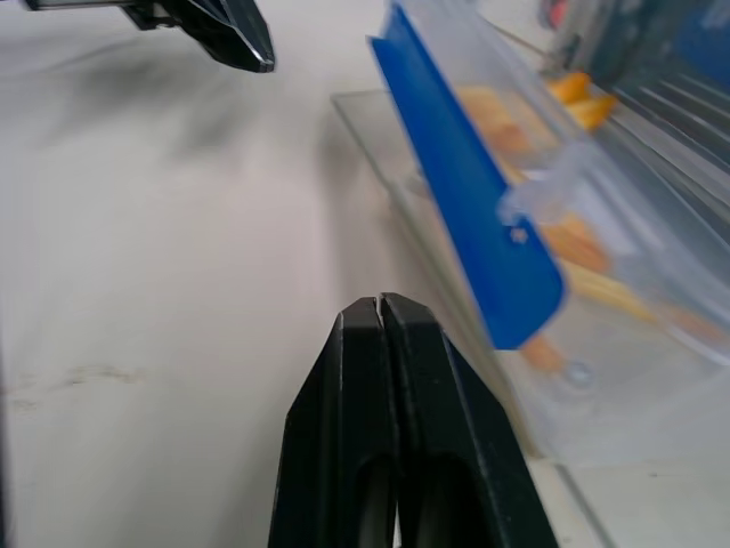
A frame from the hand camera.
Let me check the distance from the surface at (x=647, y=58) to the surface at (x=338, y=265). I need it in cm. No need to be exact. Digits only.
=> 24
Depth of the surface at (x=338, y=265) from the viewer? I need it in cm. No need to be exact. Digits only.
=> 20
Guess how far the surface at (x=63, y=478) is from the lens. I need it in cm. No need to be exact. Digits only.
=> 13
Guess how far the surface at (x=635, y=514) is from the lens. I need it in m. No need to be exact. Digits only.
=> 0.13
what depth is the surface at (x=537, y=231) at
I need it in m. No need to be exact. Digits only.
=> 0.11
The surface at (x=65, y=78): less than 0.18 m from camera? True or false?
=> False
